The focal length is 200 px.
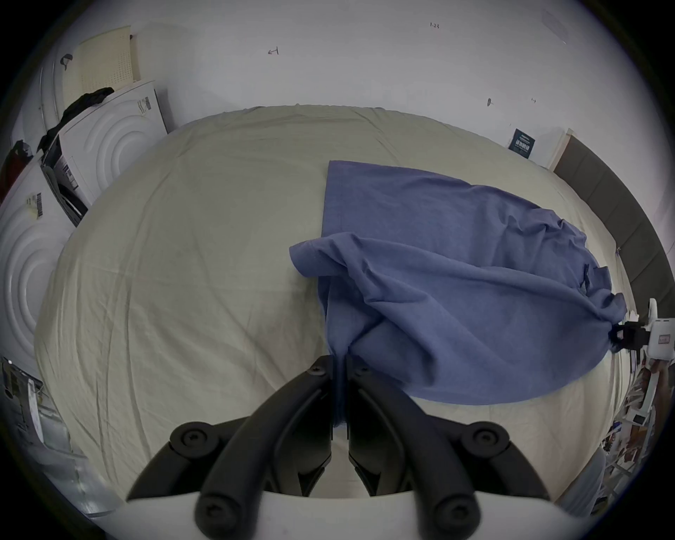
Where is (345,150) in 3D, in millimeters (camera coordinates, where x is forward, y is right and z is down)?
(312, 14, -211)

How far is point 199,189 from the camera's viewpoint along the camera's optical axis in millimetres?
244

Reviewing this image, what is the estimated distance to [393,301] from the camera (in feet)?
0.485

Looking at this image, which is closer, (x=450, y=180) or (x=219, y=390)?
(x=219, y=390)

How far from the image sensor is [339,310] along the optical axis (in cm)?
14.9

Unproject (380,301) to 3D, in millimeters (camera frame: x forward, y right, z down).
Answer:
(147, 33, 23)

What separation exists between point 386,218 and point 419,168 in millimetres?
164

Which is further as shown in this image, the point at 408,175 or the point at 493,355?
the point at 408,175

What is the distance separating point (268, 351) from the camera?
0.444 feet

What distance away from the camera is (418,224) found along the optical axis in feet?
0.680

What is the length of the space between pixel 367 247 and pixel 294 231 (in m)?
0.080

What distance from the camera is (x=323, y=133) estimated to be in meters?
0.366

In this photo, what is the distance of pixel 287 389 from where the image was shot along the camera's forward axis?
74 mm

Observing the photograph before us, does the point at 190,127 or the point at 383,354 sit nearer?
the point at 383,354

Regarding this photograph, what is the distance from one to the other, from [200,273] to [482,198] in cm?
39.0

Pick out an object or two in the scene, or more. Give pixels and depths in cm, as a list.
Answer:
- shirt [457,292]: 16.3 cm

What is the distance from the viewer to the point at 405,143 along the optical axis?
1.176 feet

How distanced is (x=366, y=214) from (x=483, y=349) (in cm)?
17.6
